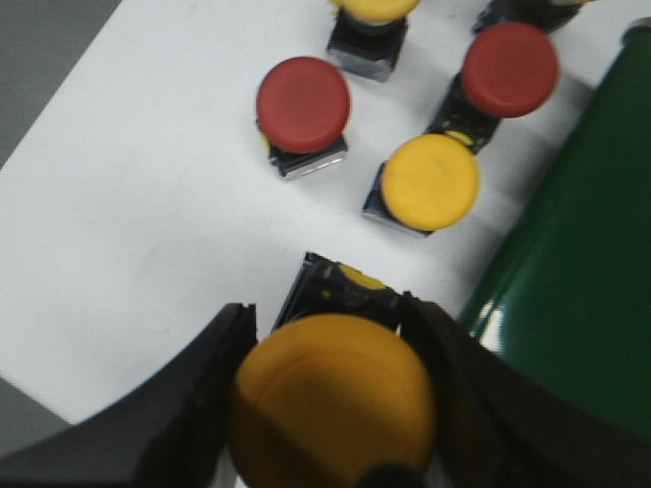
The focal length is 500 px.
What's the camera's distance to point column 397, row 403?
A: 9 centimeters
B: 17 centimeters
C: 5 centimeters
A

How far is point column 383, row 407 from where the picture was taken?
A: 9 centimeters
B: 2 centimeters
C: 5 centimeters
A

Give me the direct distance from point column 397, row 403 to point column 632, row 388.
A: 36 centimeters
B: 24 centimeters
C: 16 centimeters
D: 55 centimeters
C

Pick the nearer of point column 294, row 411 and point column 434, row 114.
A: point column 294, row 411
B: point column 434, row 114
A

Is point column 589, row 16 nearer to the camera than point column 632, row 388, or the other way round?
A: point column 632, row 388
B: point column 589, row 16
A

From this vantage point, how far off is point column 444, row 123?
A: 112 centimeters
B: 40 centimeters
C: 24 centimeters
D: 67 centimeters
C

